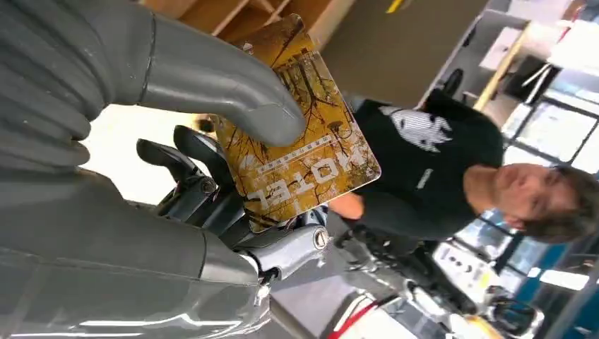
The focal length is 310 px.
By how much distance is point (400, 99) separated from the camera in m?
0.372

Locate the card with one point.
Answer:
(318, 152)

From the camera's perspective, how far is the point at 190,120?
1.336 ft

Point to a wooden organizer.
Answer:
(234, 14)

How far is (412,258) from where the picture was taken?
2071mm

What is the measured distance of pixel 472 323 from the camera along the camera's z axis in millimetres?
1769

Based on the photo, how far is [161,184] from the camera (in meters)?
0.428

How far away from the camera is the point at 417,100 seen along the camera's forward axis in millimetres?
354

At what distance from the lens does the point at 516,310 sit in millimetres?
1772
